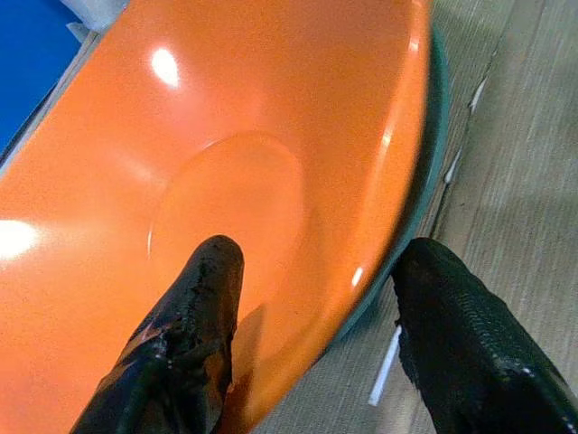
Operator: Tell me the distance from the viewpoint to the point at (554,231). (in mm)
Robot: The point at (554,231) sits about 123 millimeters away.
Operator: Estimate the distance between the camera and the point at (421,97). (in mm)
Robot: Estimated at 80 millimeters.
Operator: For this photo, is the point at (525,283) or the point at (420,89) closer to the camera?
Robot: Closer: the point at (420,89)
Operator: Which object has the greater depth, the point at (217,319) or the point at (193,16)?
Robot: The point at (193,16), by depth.
Operator: What's the depth of the point at (264,127) in this frame? (in mm)
Robot: That's 175 millimeters.
